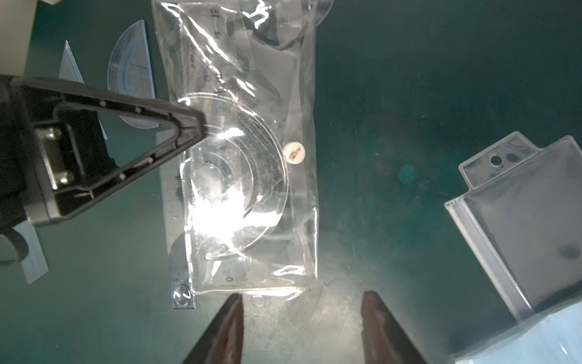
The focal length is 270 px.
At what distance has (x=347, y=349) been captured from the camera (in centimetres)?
22.2

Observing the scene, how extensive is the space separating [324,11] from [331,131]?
0.10 metres

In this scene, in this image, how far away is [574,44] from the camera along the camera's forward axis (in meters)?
0.17

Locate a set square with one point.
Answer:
[221, 47]

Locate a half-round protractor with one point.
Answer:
[238, 172]

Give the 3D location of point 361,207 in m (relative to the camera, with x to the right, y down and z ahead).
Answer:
(0.057, 0.018, 0.214)

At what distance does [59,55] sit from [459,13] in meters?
0.42

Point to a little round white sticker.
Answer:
(295, 152)

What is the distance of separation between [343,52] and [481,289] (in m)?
0.19

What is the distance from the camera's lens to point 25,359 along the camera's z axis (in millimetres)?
341

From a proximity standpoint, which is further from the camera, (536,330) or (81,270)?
(81,270)

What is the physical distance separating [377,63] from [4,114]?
0.22 meters

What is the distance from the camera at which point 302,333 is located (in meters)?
0.23

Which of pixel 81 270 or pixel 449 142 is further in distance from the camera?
pixel 81 270

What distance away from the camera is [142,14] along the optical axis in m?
0.27

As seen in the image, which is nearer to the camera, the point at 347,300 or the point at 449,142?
the point at 449,142

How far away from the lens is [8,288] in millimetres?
348

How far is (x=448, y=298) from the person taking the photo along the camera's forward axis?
0.651 ft

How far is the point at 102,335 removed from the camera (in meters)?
0.30

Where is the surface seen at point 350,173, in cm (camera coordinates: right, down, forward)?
(4.9, -0.7, 21.6)
